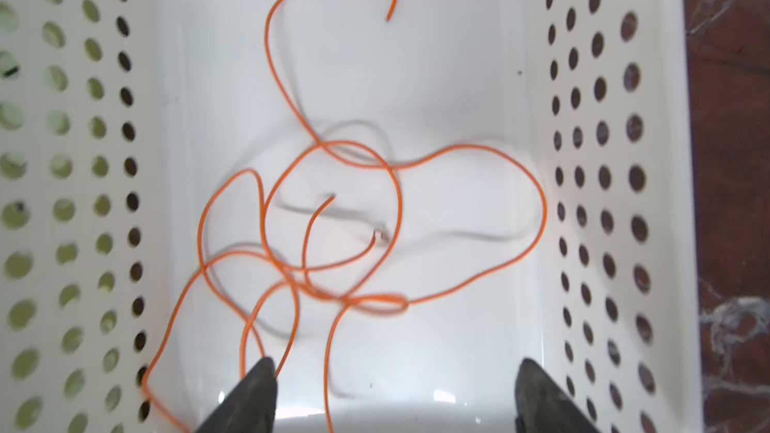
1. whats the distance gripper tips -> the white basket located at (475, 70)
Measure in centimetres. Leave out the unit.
13.4
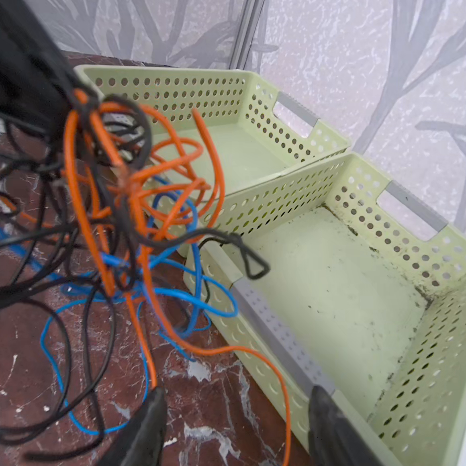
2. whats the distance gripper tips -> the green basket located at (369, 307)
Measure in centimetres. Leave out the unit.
26.5
